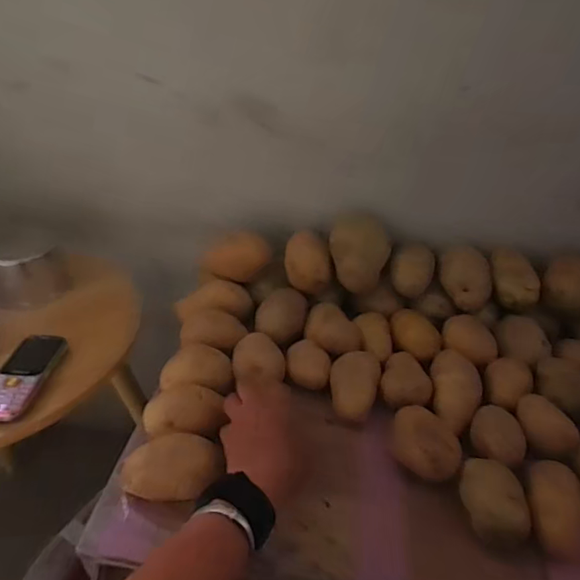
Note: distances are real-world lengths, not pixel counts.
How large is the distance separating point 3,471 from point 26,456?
0.046 meters

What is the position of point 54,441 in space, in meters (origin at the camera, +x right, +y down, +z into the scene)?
(-0.480, 0.308, 1.092)

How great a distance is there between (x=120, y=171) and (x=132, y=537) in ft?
1.748

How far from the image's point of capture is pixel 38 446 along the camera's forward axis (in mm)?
1085

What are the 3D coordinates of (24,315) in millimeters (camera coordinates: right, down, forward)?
(-349, 33, 699)

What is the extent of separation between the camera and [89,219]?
2.805 feet

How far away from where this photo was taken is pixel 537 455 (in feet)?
1.788

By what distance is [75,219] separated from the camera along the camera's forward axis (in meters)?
0.857

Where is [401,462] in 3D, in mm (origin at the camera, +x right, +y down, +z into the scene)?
(113, 173, 530)

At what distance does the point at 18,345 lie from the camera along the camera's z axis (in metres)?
0.649

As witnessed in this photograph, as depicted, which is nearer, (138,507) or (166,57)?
(138,507)

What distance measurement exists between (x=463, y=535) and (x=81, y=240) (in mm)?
712

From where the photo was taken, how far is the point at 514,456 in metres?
0.503

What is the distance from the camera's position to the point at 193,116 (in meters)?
0.737

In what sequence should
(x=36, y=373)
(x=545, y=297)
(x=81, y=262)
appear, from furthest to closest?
(x=81, y=262) → (x=545, y=297) → (x=36, y=373)

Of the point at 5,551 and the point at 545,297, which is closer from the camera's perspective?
the point at 545,297

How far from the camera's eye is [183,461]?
51.1cm

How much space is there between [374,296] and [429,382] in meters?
0.159

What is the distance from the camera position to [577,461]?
0.514m

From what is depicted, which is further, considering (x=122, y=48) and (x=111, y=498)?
(x=122, y=48)

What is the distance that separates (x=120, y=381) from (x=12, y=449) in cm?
45.5

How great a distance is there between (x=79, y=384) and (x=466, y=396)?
1.417ft

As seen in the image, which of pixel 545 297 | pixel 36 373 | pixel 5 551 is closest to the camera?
pixel 36 373
